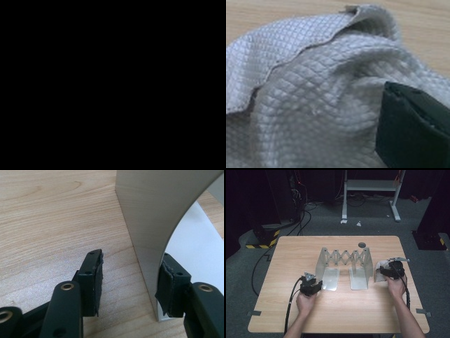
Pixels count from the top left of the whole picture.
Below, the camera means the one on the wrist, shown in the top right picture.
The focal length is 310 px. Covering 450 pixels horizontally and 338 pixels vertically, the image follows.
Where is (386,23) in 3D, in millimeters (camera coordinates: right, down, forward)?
(18, -23, 128)

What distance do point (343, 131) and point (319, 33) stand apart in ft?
0.123

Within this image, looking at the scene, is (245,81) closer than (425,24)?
Yes

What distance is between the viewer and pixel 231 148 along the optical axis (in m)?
0.140

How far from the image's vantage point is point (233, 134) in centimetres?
14.3

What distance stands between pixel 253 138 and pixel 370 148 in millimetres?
42

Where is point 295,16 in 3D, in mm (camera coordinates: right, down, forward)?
(-26, -41, 188)

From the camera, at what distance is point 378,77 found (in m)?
0.108

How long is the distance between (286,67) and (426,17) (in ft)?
0.395

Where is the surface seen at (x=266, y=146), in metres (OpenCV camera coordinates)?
(-0.024, 0.021, 0.102)

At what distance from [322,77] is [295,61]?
0.53 inches

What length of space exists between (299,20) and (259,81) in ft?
0.107

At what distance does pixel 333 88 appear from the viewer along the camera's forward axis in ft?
0.331

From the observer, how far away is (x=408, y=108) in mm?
84

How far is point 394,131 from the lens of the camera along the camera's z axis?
0.088 meters

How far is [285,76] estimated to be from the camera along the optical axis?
0.331 ft

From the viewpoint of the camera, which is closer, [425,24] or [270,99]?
[270,99]

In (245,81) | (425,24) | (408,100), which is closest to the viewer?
(408,100)

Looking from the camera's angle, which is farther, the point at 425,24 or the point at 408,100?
the point at 425,24

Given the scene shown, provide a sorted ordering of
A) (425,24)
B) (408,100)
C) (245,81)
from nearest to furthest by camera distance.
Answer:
(408,100), (245,81), (425,24)

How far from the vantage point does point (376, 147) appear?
10.9 centimetres

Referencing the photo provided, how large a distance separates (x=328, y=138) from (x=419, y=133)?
0.039 metres

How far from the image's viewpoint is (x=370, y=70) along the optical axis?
0.108m
